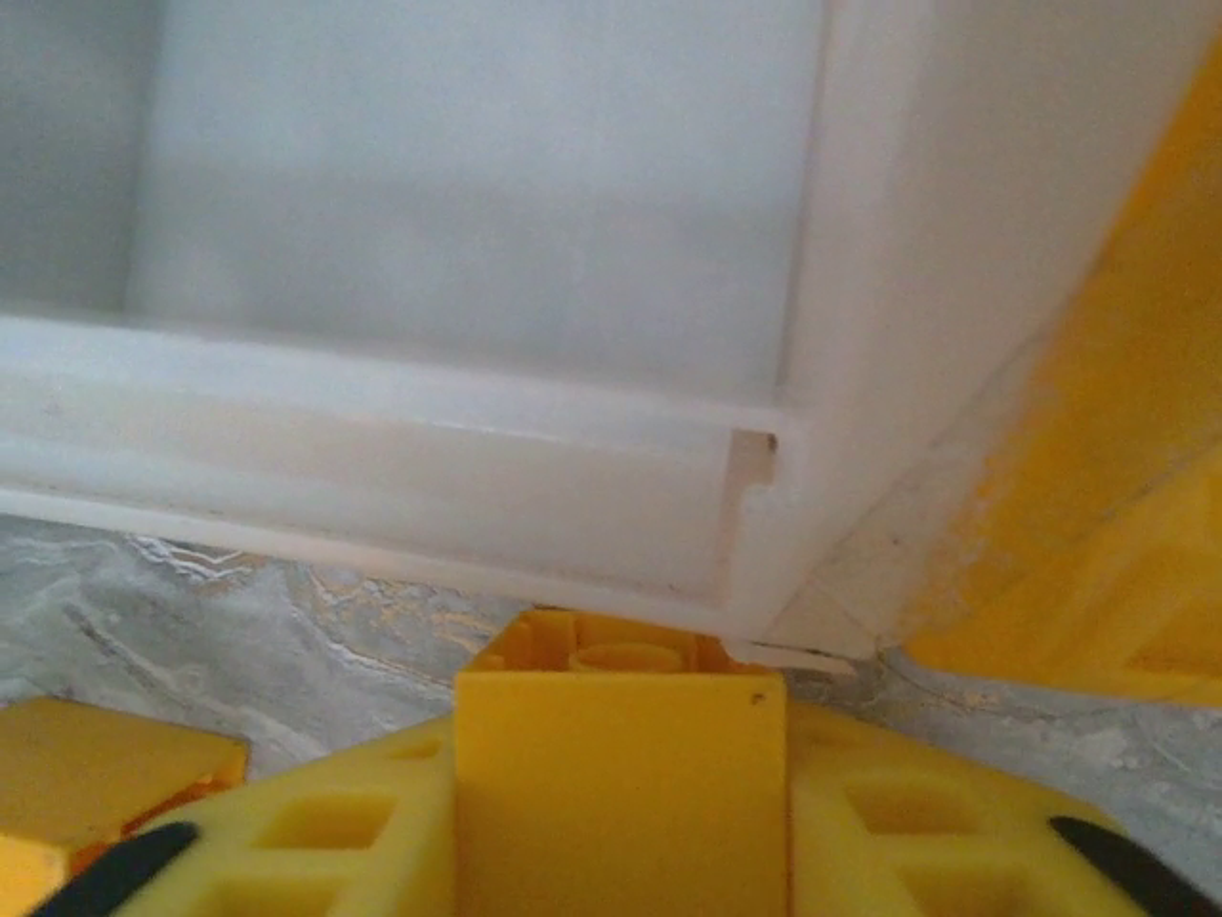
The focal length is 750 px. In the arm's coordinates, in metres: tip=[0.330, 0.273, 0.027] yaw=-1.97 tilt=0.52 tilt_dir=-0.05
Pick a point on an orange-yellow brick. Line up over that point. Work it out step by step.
Orange-yellow brick: at (621, 765)
Going straight down, the gripper lands at: (622, 741)
Offset right in the picture ≈ 0.004 m
Offset up in the picture ≈ 0.005 m, ignoring height (the point only appears below the landing spot because of the viewpoint)
Picture right, in the arm's axes = (cos(yaw), sin(yaw)) = (cos(-1.97), sin(-1.97)) = (-0.389, -0.921)
Picture up, in the arm's axes = (-sin(yaw), cos(yaw)) = (0.921, -0.389)
Move = offset right × picture right + offset up × picture up = 0.004 × (-0.389, -0.921) + 0.005 × (0.921, -0.389) = (0.003, -0.006) m
Goal = tip + move = (0.330, 0.273) + (0.003, -0.006) = (0.333, 0.267) m
Distance to move = √(0.003² + (-0.006)²) = 0.007 m
Lined up before the move (within 0.02 m)? 0.007 < 0.02, so yes
